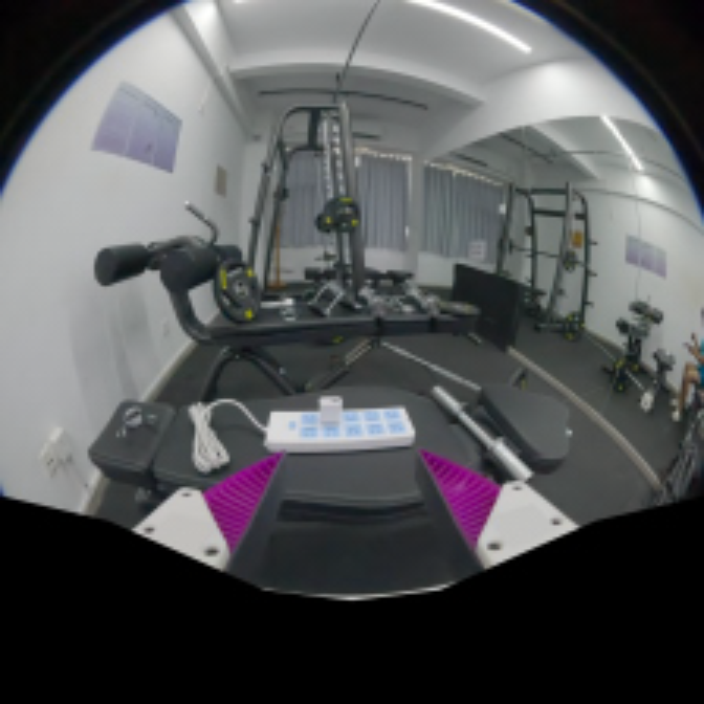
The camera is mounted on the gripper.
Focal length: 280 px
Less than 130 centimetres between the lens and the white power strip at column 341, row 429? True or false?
True
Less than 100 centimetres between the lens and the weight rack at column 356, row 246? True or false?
False
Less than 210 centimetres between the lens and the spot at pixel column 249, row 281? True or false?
True
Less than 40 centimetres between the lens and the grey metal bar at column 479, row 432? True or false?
False
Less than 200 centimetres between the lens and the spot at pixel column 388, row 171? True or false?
False
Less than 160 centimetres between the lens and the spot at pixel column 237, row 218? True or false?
False
